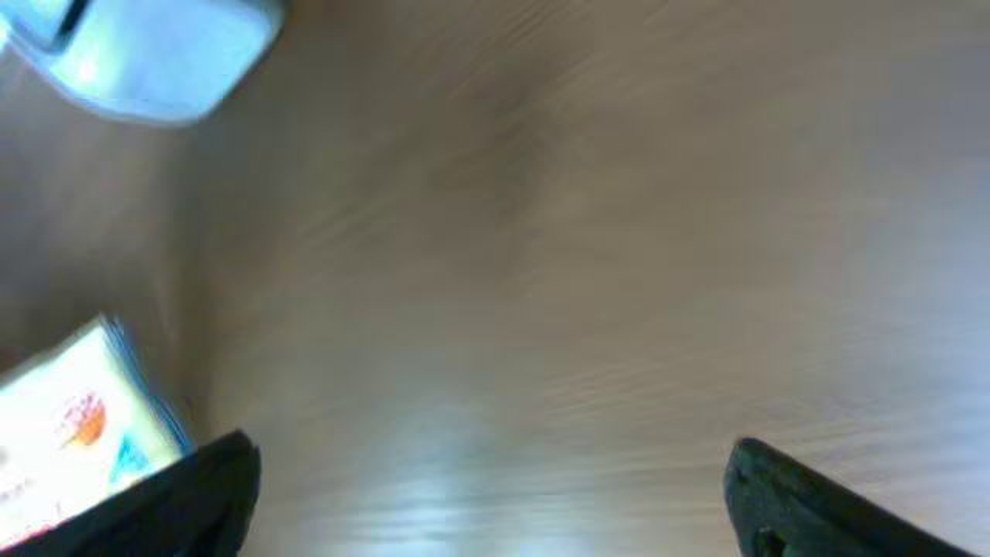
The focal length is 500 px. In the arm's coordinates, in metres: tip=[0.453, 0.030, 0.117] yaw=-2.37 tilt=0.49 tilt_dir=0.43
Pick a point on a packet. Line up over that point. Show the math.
Packet: pixel (78, 418)
Where the gripper would land: (631, 292)
Gap right in the picture ~ -0.316 m
Gap up in the picture ~ -0.110 m
Picture right, in the arm's axes = (cos(yaw), sin(yaw)) = (cos(-2.37), sin(-2.37)) = (-0.717, -0.697)
Picture up, in the arm's axes = (-sin(yaw), cos(yaw)) = (0.697, -0.717)
Move = gap right * picture right + gap up * picture up = -0.316 * (-0.717, -0.697) + (-0.110) * (0.697, -0.717) = (0.150, 0.299) m
New position = tip + move = (0.453, 0.030) + (0.150, 0.299) = (0.603, 0.329) m
Distance to move = sqrt(0.150**2 + 0.299**2) = 0.335 m
Lined up before the move (within 0.02 m)? 0.335 >= 0.02, so no
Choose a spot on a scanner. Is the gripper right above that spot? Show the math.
Scanner: pixel (147, 54)
Where the gripper would land: (631, 292)
Gap right in the picture ~ -0.214 m
Gap up in the picture ~ 0.095 m
Picture right, in the arm's axes = (cos(yaw), sin(yaw)) = (cos(-2.37), sin(-2.37)) = (-0.717, -0.697)
Picture up, in the arm's axes = (-sin(yaw), cos(yaw)) = (0.697, -0.717)
Move = gap right * picture right + gap up * picture up = -0.214 * (-0.717, -0.697) + 0.095 * (0.697, -0.717) = (0.220, 0.081) m
New position = tip + move = (0.453, 0.030) + (0.220, 0.081) = (0.673, 0.111) m
Distance to move = sqrt(0.220**2 + 0.081**2) = 0.234 m
Lined up (within 0.02 m)? 0.234 >= 0.02, so no
